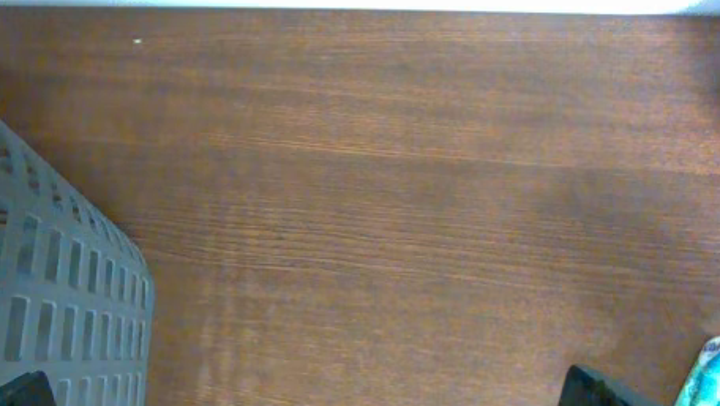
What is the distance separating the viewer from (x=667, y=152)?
0.452 metres

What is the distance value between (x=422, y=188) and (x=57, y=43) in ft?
1.292

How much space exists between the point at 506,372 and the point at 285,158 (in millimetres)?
252

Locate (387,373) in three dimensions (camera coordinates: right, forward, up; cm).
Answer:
(2.1, 40.1, -13.3)

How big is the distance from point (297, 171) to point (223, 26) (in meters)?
0.173

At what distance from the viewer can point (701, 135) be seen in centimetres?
45.6

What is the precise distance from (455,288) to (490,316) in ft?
0.112

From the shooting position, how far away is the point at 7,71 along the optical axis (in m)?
0.488

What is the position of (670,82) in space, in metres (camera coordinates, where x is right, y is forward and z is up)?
(0.267, 0.471, 0.104)

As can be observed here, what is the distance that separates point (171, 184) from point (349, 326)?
203mm

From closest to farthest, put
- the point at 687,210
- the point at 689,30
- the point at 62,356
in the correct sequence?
the point at 62,356, the point at 687,210, the point at 689,30

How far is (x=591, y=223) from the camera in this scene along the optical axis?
43.5cm

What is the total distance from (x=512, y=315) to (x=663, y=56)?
0.888ft

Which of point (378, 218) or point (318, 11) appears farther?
point (318, 11)

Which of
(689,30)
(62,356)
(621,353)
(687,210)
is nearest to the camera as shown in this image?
(62,356)

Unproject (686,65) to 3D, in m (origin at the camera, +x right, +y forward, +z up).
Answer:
(0.283, 0.476, 0.120)

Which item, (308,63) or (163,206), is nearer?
(163,206)

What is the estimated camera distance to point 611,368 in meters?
0.401

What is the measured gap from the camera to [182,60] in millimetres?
487

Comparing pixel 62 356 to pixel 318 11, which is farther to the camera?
pixel 318 11

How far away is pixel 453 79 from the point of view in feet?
1.561

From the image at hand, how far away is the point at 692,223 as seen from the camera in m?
0.434

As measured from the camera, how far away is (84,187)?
44.9 centimetres
